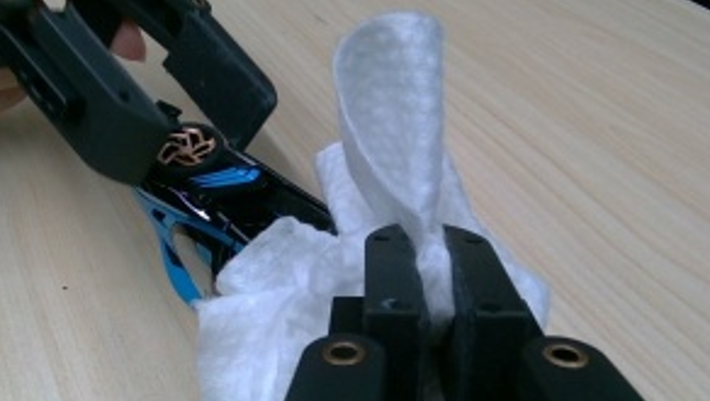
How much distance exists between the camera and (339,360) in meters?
0.07

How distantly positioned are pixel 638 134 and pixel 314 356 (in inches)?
10.28

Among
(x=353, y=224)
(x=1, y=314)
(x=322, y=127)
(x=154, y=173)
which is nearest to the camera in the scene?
(x=353, y=224)

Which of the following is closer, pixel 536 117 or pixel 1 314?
pixel 1 314

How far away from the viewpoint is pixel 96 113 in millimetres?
130

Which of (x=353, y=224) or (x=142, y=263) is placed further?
(x=142, y=263)

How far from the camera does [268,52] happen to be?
307mm

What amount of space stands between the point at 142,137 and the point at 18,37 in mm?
38

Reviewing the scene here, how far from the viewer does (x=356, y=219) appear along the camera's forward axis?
111 millimetres

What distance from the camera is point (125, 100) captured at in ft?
0.42

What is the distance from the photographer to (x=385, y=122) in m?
0.10

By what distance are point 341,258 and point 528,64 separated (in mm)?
254

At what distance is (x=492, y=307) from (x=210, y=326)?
0.221 feet

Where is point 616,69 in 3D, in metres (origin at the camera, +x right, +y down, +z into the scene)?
(0.157, -0.078, 0.316)

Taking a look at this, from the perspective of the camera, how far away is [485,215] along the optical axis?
0.23 metres

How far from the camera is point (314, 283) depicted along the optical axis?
0.10m

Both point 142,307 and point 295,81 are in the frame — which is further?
point 295,81

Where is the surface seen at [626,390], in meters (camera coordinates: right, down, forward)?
(0.032, 0.022, 0.059)

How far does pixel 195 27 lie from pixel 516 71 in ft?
0.66

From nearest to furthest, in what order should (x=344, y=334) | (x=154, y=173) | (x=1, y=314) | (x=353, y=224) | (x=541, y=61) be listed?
1. (x=344, y=334)
2. (x=353, y=224)
3. (x=154, y=173)
4. (x=1, y=314)
5. (x=541, y=61)

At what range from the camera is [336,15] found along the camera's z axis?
342 millimetres

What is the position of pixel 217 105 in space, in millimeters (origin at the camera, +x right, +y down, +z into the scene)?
(-45, -31, 177)

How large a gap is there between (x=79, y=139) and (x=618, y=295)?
7.52 inches
